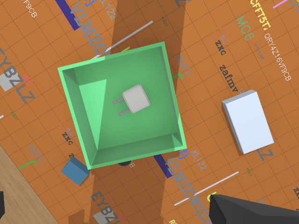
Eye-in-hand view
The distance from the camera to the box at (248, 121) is 0.41 m.
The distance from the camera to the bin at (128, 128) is 0.43 m.
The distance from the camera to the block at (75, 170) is 0.43 m.
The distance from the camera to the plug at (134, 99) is 0.41 m.
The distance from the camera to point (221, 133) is 0.44 m.
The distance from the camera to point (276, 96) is 0.43 m.
